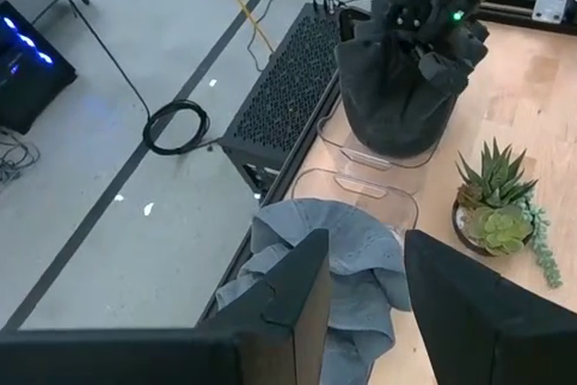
The left/right displacement of the cloth at 368,277 relative to the tool tip is 32 mm right.
Taken left-right from the claw, the small potted succulent is located 207 mm right.
Depth-wise, along the approach, the small potted succulent lies in front of the fingers by 332 mm.
In the gripper's forward direction, the gap from the tips to the cloth at 368,277 measures 237 mm.
